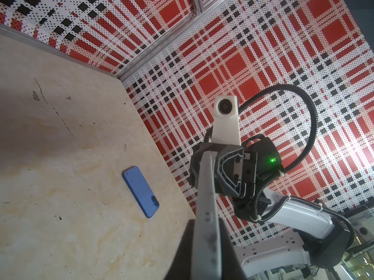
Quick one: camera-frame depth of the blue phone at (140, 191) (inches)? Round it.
19
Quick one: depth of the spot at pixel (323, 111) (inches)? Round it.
23
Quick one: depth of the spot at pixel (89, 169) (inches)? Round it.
16
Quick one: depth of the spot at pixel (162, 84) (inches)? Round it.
30
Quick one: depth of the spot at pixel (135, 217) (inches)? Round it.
17
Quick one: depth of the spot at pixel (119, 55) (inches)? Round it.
27
